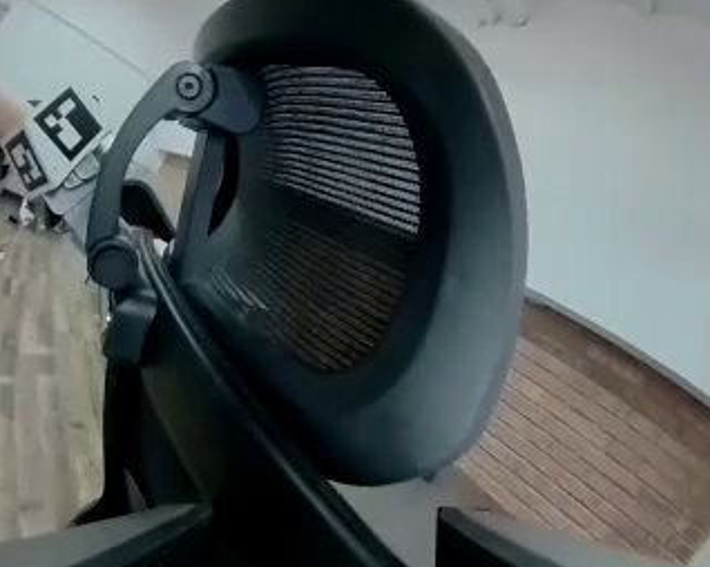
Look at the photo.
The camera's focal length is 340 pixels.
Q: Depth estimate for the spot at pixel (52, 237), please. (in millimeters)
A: 2637
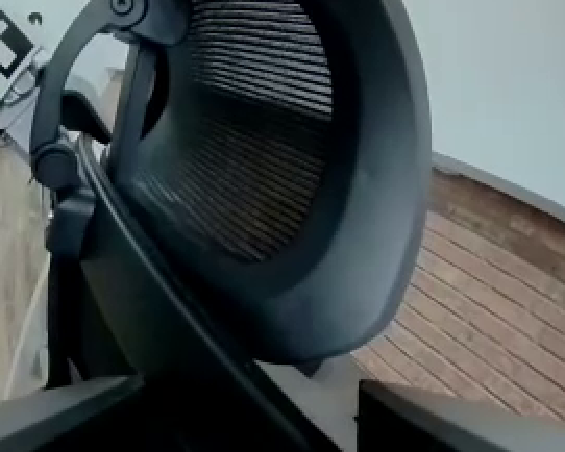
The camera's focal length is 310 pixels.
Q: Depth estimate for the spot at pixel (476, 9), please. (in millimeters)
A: 859
